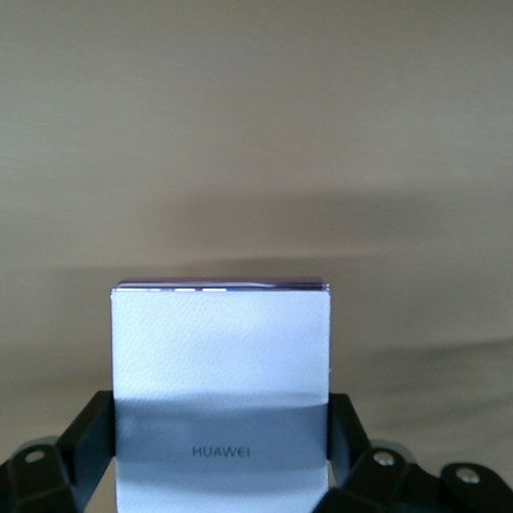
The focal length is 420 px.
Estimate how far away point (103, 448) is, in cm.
13.7
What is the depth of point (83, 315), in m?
0.23
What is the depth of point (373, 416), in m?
0.26
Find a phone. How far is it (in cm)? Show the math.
Pixel: (221, 360)
Edges: (114, 395), (327, 395)
Size in pixels = 327 - 114 = 213 px
Actual size ≈ 7.2 cm
Distance = focal length * actual size / size in pixels = 420 * 7.2 / 213 = 14.2 cm
